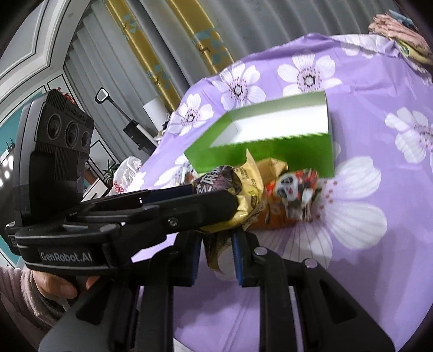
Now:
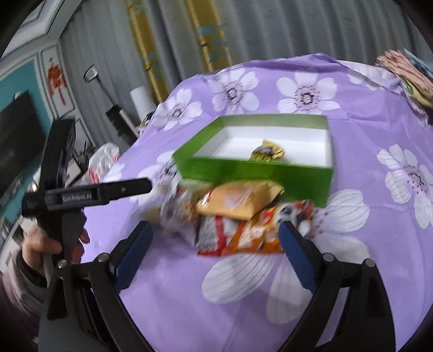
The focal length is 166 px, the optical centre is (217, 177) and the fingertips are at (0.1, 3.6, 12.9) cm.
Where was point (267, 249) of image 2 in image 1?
[275, 223]
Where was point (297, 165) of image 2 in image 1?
[294, 136]
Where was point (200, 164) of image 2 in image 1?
[211, 155]
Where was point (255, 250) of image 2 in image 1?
[263, 224]
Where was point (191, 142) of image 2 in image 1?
[202, 138]
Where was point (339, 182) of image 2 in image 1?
[346, 151]
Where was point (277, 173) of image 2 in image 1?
[278, 148]
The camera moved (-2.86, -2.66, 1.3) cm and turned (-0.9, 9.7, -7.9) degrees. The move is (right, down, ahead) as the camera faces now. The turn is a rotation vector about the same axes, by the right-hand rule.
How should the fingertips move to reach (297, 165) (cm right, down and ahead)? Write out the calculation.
Same point in image 1: (294, 136)
Lens distortion: significant, but it mostly cancels in the depth
Corrected for the turn = (294, 136) rotated by (0.9, -9.7, 7.9) degrees = (267, 144)
Parallax in x = 267 - 297 = -30 px
Pixels from centre = 267 - 217 = 50 px
Depth = (focal length * move right - pixels from centre * move ahead) / parallax = (166 * (-2.86) - 50 * 1.3) / (-30) = (-474.76 - 65) / (-30) = -539.76 / (-30) = 18.0 cm
Right of the camera ≈ 9.5 cm
Down from the camera ≈ -1.4 cm
From the fingertips = (right, down, depth) - fingertips = (9.5, -1.4, 18.0) - (0.1, 3.6, 12.9) = (9.4, -5.0, 5.1) cm
Would the fingertips close on that exact spot? no
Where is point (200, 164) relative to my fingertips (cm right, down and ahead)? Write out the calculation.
Same point in image 1: (211, 155)
Lens distortion: small
Corrected for the turn = (211, 155) rotated by (0.9, -9.7, 7.9) degrees = (186, 149)
Parallax in y = 149 - 164 = -15 px
Pixels from centre = 149 - 177 = -28 px
Depth = (focal length * move down - pixels from centre * move ahead) / parallax = (166 * (-2.66) - (-28) * 1.3) / (-15) = (-441.56 - (-36.4)) / (-15) = -405.16 / (-15) = 27.0 cm
Right of the camera = (x - centre x) * depth / focal length = (200 - 217) * 27.0 / 166 = -2.8 cm
Down from the camera = (y - centre y) * depth / focal length = (164 - 177) * 27.0 / 166 = -2.1 cm
From the fingertips = (right, down, depth) - fingertips = (-2.8, -2.1, 27.0) - (0.1, 3.6, 12.9) = (-2.9, -5.7, 14.1) cm
Would the fingertips close on that exact spot? no
